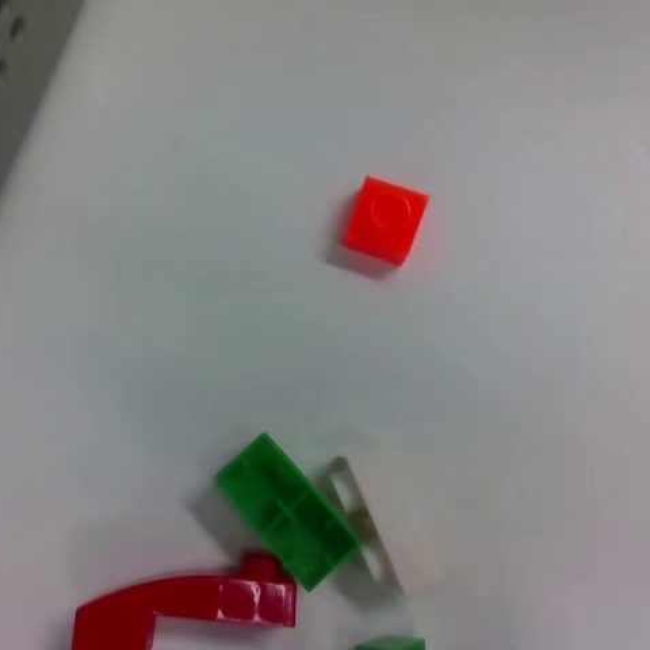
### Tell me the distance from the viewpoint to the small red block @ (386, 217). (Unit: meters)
roughly 0.192 m

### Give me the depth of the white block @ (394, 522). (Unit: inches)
roughly 7.0 in

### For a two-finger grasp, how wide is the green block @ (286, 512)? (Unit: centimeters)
roughly 1.7 cm

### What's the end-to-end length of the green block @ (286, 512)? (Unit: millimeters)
roughly 32 mm

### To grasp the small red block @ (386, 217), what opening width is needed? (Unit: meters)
roughly 0.016 m

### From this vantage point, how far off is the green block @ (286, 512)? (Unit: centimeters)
roughly 18.2 cm

